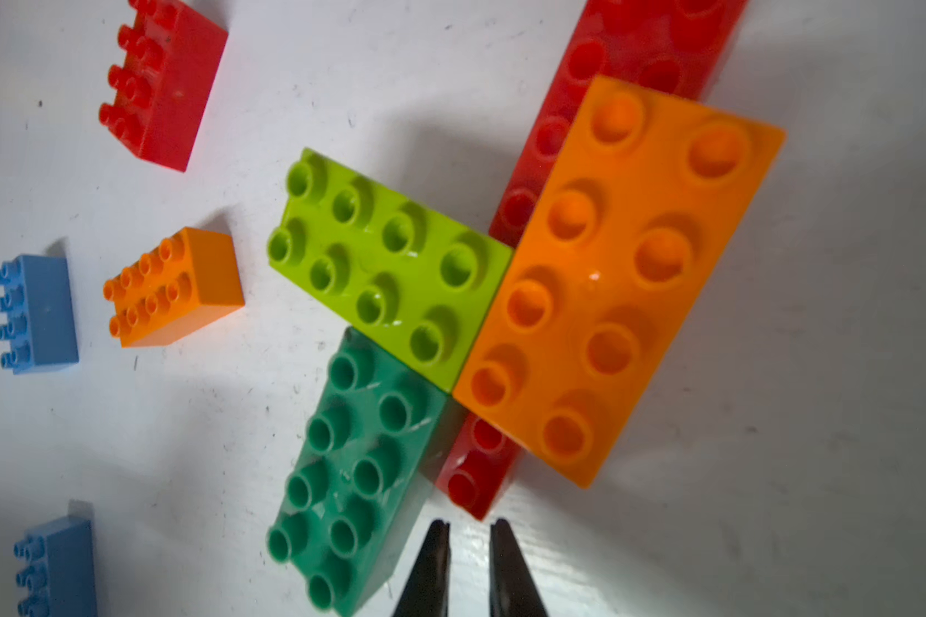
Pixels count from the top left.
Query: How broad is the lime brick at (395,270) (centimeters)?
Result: 3.0
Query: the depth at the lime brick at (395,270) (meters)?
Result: 0.085
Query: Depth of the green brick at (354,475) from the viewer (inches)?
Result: 3.4
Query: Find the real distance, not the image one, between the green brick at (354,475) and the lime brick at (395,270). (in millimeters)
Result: 45
